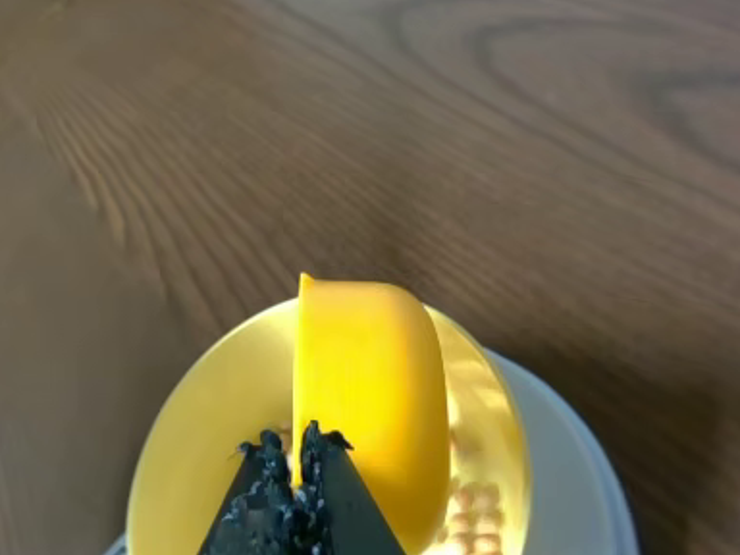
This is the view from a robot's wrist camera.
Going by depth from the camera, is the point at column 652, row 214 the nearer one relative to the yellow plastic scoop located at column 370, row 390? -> No
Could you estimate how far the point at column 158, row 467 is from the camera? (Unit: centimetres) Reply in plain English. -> Along the camera's viewing axis, the point at column 158, row 467 is 19.6 cm out.
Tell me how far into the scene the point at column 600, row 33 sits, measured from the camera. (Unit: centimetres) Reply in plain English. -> From the viewpoint of this photo, the point at column 600, row 33 is 35.7 cm away.
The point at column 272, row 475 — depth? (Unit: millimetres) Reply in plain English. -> The point at column 272, row 475 is at a depth of 81 mm.
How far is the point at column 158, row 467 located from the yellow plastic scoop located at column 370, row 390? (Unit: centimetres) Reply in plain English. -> Between the point at column 158, row 467 and the yellow plastic scoop located at column 370, row 390, the distance is 11.6 cm.
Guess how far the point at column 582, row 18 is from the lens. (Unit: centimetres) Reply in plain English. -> The point at column 582, row 18 has a depth from the camera of 36.9 cm.
